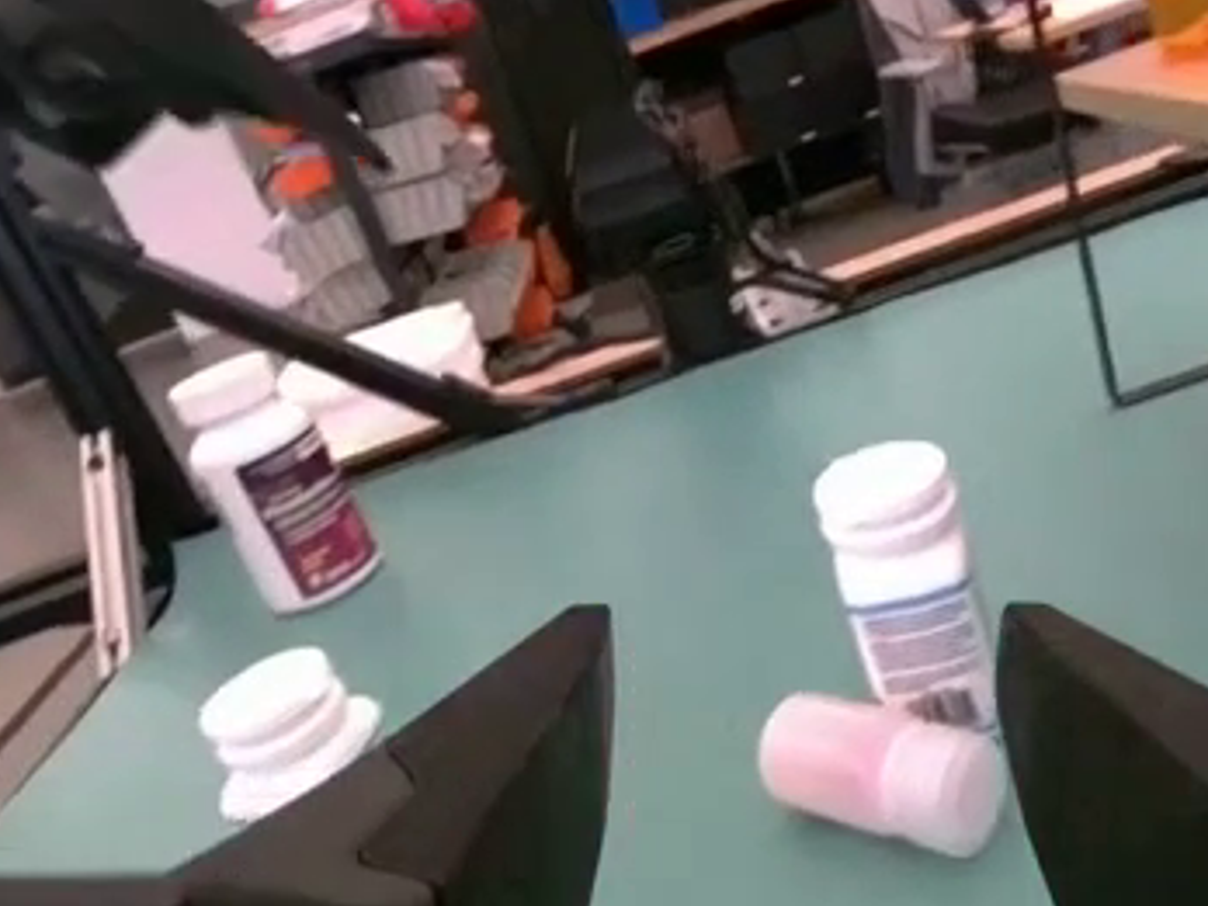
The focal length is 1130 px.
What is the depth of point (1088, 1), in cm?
232.1
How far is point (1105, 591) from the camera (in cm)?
38.0
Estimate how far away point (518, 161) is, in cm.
339.0
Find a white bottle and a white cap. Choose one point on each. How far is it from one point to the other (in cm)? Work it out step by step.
White bottle: pixel (262, 466), depth ≈ 55.2 cm
White cap: pixel (230, 383), depth ≈ 54.9 cm
Offset across the image ≈ 4.3 cm
Depth offset = 55.2 - 54.9 = 0.3 cm
Total distance = sqrt(offset across the image^2 + depth offset^2) = sqrt(4.3^2 + 0.3^2) = 4.3 cm
